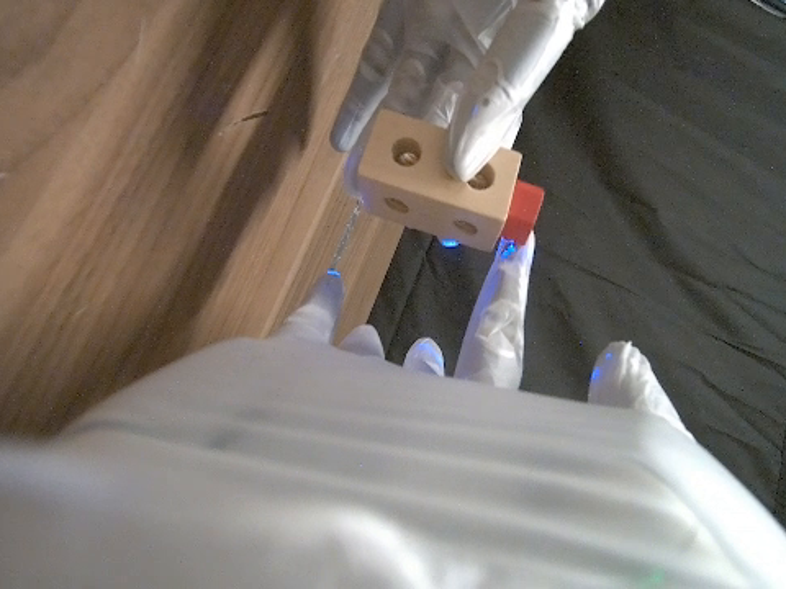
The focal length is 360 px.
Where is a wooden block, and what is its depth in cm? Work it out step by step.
Position in the image: (415, 195)
Edges: (364, 157), (508, 205)
Apparent span = √((508 - 364)² + (205 - 157)²) = 152 px
Actual span ≈ 5.7 cm
Depth = focal length × actual span / apparent span = 360 × 5.7 / 152 = 13.5 cm
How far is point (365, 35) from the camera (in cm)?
27.7
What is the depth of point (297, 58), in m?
0.21
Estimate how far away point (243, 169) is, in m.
0.20
